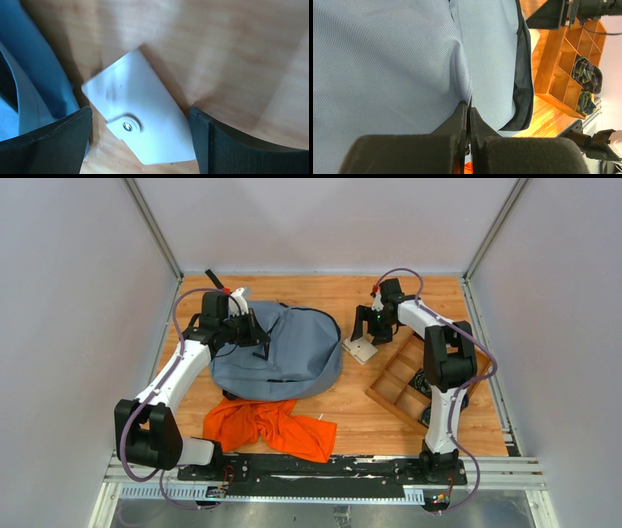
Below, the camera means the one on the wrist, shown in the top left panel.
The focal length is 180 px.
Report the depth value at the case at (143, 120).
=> 15.9 cm
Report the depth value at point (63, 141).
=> 9.7 cm
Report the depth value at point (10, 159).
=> 5.9 cm
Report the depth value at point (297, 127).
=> 12.4 cm
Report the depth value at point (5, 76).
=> 12.8 cm
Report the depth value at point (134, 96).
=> 15.2 cm
